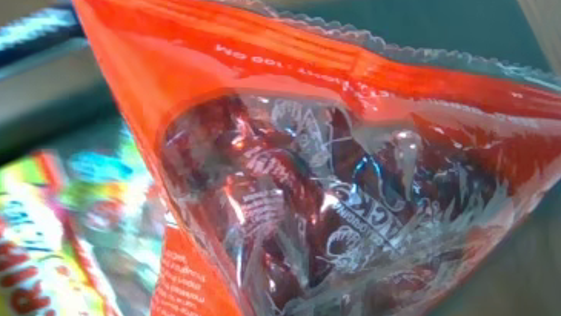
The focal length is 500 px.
(1) Which one is more in the foreground, the spot at (x=332, y=48) or the spot at (x=408, y=46)? Reply in plain English.
Solution: The nearer to the camera, of the spot at (x=332, y=48) and the spot at (x=408, y=46), is the spot at (x=332, y=48).
(2) How far does the spot at (x=475, y=152) lie from the point of view of this shot (centimetres)? Reply in plain English.
Solution: The z-distance from the camera to the spot at (x=475, y=152) is 10.1 centimeters.
(3) Between the spot at (x=475, y=152) and the spot at (x=444, y=169), what's the distance (centimetres)? Reply in plain English.
Solution: The 3D distance between the spot at (x=475, y=152) and the spot at (x=444, y=169) comes to 0.8 centimeters.
(4) For this image, determine the depth of the spot at (x=412, y=192). Give it in centimetres. Reply in plain English.
Solution: The camera sees the spot at (x=412, y=192) at a depth of 9.6 centimeters.
(5) Estimate the distance that separates the spot at (x=408, y=46) and the spot at (x=544, y=98). Give it in centimetres. Reply in plain English.
Solution: The 3D distance between the spot at (x=408, y=46) and the spot at (x=544, y=98) comes to 25.9 centimeters.
(6) What distance separates the spot at (x=5, y=66) from the camera (centimetres)? Reply in plain English.
Solution: From where the picture was taken, the spot at (x=5, y=66) is about 29.0 centimeters away.
(7) How far does the spot at (x=444, y=169) lie from the point of view of this shot (centimetres)? Reply in plain English.
Solution: The spot at (x=444, y=169) appears at a camera distance of 9.9 centimeters.
(8) Estimate how far from the lens the spot at (x=544, y=98) is. Give it in centimetres. Reply in plain English.
Solution: The range from the camera to the spot at (x=544, y=98) is 10.6 centimeters.
